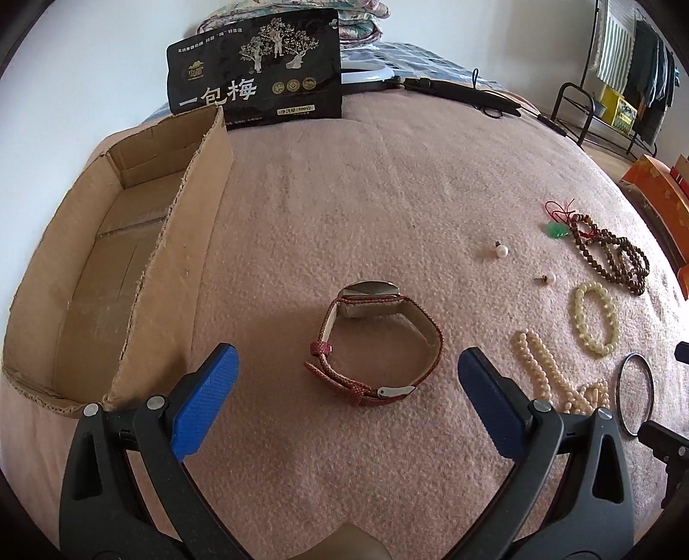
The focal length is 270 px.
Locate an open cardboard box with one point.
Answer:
[107, 275]

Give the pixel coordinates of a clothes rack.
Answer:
(624, 77)

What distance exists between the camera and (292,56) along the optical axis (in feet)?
0.779

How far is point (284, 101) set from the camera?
27.3 cm

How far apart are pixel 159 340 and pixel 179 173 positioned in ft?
0.701

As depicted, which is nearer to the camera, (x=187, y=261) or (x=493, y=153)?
(x=187, y=261)

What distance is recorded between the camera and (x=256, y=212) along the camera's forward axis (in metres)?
0.191

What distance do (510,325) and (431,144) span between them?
204 mm

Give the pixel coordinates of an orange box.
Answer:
(659,194)

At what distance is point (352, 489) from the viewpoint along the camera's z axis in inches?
3.55

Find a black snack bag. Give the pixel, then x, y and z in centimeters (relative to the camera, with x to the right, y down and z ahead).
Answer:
[258, 73], at (-10.8, -24.6, 24.8)

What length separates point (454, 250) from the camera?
0.543 feet

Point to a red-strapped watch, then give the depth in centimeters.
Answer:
(374,340), 13.2 centimeters

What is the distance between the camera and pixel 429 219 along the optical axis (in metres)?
0.181

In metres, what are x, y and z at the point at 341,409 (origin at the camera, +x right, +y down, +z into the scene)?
(-0.002, 0.065, 0.113)

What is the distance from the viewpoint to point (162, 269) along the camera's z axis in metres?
0.099

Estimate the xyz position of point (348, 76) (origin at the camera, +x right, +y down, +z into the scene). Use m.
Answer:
(0.005, -0.299, 0.326)

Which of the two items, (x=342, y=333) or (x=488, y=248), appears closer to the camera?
(x=342, y=333)

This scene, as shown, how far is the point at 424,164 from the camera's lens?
0.224 meters

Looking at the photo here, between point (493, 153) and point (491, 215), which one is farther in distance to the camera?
point (493, 153)

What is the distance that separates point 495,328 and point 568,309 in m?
0.071

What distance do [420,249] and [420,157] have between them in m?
0.117
